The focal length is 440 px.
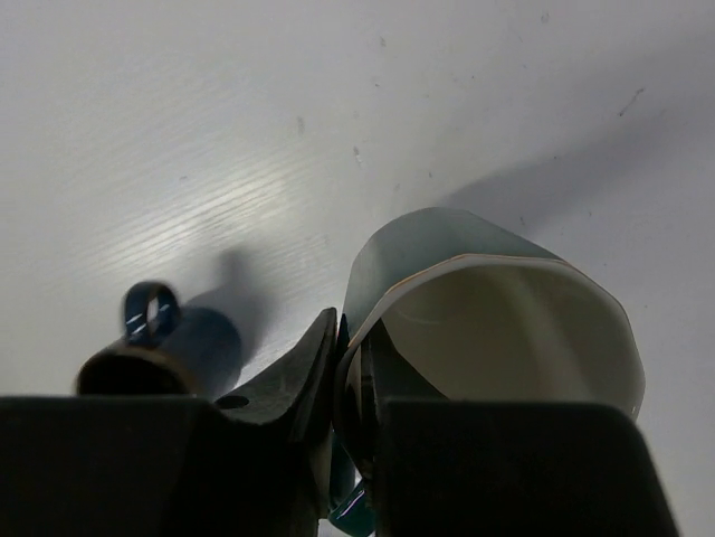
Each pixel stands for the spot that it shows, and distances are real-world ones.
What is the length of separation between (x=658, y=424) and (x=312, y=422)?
0.30 m

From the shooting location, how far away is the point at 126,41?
0.798ft

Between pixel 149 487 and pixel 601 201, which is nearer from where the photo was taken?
pixel 149 487

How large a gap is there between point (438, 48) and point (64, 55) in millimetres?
212

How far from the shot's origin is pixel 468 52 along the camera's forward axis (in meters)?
0.23

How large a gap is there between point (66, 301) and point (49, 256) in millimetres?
31

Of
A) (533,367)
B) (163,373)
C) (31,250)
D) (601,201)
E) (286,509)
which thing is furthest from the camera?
(31,250)

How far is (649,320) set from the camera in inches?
10.26

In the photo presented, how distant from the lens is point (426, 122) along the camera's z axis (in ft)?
0.80

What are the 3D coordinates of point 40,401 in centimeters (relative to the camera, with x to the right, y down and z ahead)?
(-2.6, 1.1, 3.4)

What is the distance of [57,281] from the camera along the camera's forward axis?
0.28 meters

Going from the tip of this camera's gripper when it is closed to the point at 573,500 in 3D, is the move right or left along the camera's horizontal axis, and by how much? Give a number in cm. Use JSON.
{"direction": "right", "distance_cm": 1.9}

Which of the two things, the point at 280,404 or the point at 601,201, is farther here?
the point at 601,201

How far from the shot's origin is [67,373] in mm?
297

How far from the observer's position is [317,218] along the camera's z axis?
0.852 ft

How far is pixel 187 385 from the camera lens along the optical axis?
203 millimetres

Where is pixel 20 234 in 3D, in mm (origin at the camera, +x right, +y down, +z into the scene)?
(-220, -20, 275)

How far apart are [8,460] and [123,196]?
0.883 ft

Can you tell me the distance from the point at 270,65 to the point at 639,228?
8.97 inches

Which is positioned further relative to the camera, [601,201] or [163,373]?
[601,201]

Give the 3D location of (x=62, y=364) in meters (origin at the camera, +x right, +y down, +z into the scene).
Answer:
(-0.208, 0.067, 0.295)

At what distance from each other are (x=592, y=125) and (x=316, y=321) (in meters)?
0.20

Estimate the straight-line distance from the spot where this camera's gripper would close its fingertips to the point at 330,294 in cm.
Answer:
12.2

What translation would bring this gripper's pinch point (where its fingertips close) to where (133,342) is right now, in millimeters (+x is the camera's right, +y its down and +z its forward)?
(-103, 17, 53)

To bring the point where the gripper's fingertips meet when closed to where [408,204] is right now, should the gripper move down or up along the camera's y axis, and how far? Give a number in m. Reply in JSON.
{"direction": "up", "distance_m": 0.054}

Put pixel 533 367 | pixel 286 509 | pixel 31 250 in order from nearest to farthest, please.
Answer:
pixel 286 509 → pixel 533 367 → pixel 31 250

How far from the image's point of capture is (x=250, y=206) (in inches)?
10.25
